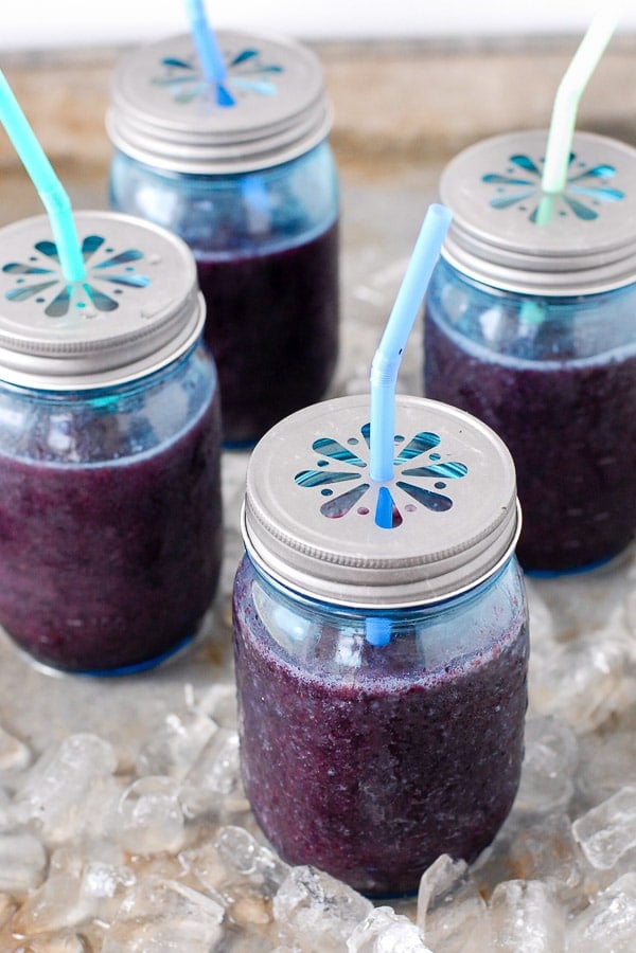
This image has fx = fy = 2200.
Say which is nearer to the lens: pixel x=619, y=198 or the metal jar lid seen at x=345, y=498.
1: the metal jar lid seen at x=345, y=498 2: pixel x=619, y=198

1: the metal jar lid seen at x=345, y=498

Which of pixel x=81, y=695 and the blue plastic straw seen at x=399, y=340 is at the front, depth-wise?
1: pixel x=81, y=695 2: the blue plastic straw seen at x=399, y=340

2: the blue plastic straw seen at x=399, y=340

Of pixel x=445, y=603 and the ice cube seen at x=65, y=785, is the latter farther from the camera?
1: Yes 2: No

1: Yes

